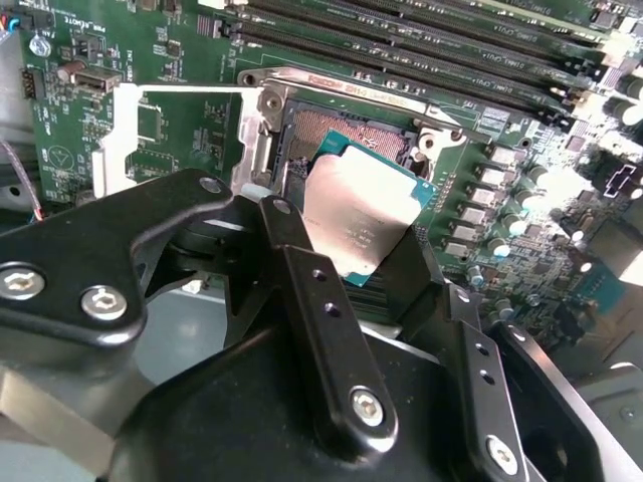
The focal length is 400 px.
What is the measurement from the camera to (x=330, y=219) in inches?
5.84

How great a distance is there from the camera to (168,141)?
0.185 m

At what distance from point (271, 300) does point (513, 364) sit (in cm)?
6.9

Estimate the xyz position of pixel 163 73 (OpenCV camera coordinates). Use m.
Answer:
(-0.068, -0.071, 0.169)

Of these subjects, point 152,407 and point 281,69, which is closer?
point 152,407

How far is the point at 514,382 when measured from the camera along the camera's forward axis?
10.6cm

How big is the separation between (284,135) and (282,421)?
0.453 ft

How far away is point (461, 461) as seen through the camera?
0.066m

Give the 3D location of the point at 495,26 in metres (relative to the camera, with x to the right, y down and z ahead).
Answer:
(0.067, -0.082, 0.151)

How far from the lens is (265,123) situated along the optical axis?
0.175 m

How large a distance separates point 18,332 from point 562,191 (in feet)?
0.694

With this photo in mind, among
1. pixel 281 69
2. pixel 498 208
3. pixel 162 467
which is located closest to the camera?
pixel 162 467

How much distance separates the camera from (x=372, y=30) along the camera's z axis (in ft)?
0.505

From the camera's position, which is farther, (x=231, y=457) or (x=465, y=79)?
(x=465, y=79)

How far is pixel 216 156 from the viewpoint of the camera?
7.41 inches

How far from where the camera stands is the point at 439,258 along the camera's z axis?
8.43 inches

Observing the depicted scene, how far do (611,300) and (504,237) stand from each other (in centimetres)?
7.0

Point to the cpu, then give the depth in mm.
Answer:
(362, 216), 148 mm
